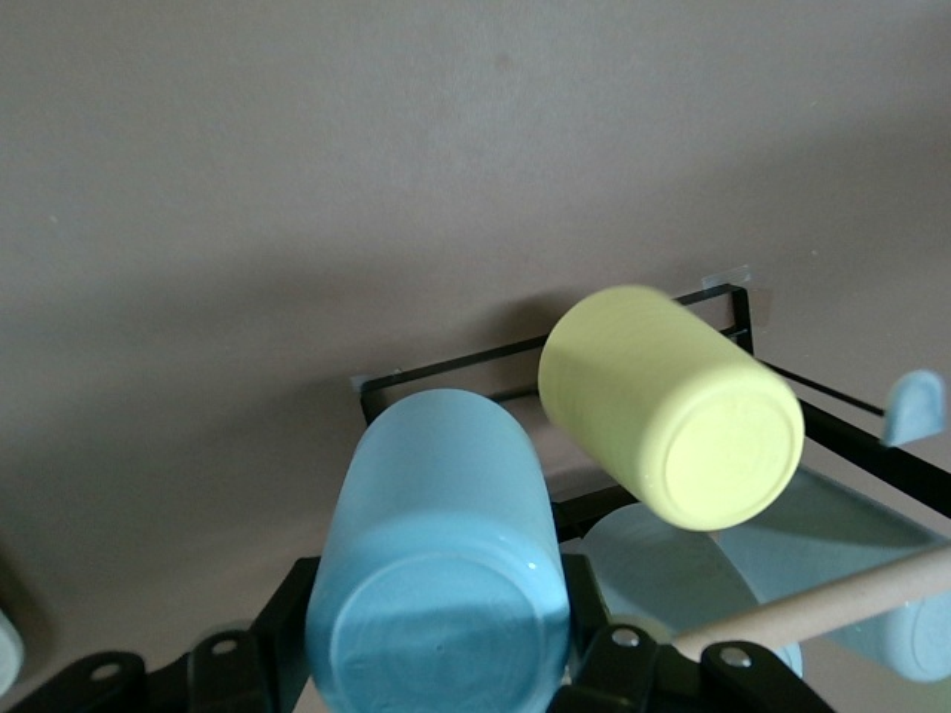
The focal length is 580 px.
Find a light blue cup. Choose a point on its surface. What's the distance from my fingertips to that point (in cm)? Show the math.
Where the fingertips would meet: pixel (444, 580), depth ~ 16.4 cm
Light blue cup: pixel (437, 612), depth ~ 11.9 cm
Ahead = object depth - fingertip depth = 11.9 - 16.4 = -4.5 cm
Right of the fingertips ~ 0.2 cm
Down from the fingertips ~ -1.1 cm
Distance = sqrt(ahead**2 + right**2 + down**2) = sqrt((-4.5)**2 + 0.2**2 + (-1.1)**2) = 4.6 cm
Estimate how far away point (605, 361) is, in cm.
23.3
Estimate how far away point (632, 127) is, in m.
0.309
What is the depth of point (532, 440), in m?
0.350
